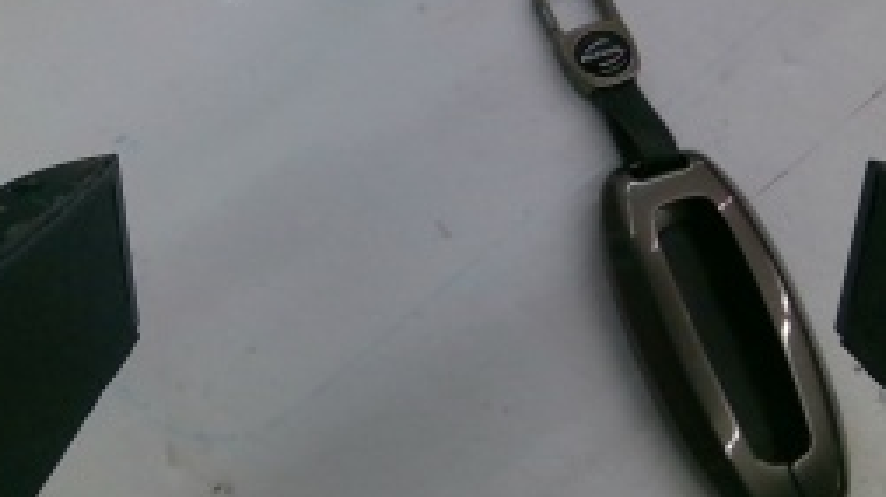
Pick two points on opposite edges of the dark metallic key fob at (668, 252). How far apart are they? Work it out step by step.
Real size ~ 3.7 cm
Opposite edges: (613, 277), (750, 216)
Size in the image = sqrt((750 - 613)**2 + (277 - 216)**2) = 150 px
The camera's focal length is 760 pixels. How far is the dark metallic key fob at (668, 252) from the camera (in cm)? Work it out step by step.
Depth = focal length * real size / size in the image = 760 * 3.7 / 150 = 18.7 cm
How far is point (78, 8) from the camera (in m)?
0.240
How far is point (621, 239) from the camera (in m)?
0.189
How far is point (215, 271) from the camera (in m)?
0.205
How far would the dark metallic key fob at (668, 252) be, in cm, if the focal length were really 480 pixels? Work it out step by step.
Depth = focal length * real size / size in the image = 480 * 3.7 / 150 = 11.8 cm
